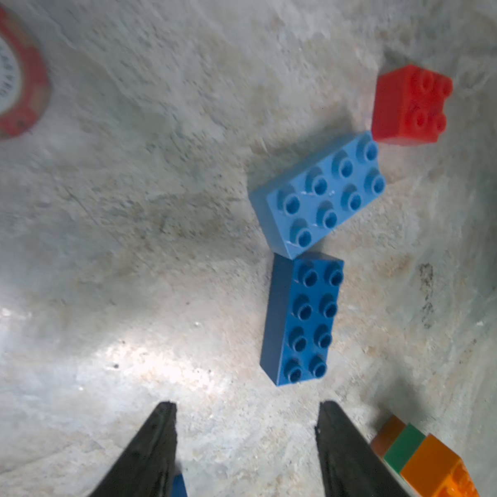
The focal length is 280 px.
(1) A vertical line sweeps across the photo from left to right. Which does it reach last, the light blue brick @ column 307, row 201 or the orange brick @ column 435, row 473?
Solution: The orange brick.
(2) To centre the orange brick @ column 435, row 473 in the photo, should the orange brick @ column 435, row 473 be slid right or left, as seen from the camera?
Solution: Left.
